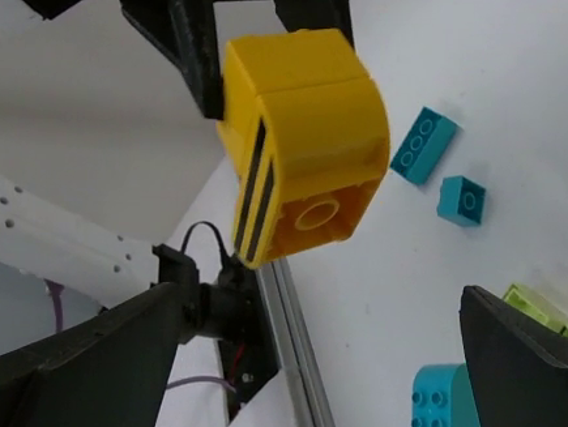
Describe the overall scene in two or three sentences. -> A dark gripper holds a yellow toy block with striped markings above a pale work surface. Several teal building bricks and a light green one lie on the surface. At the left are white perforated parts, a black mechanical device and some cables.
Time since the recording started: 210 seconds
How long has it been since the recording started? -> It has been 210 seconds since the recording started.
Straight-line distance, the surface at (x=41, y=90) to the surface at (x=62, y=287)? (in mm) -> Roughly 314mm.
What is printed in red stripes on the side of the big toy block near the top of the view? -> The stripes on that block are black, not red.
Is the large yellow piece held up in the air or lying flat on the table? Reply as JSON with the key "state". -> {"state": "held up in the air"}
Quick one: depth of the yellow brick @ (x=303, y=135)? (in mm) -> It's roughly 119mm from the lens.
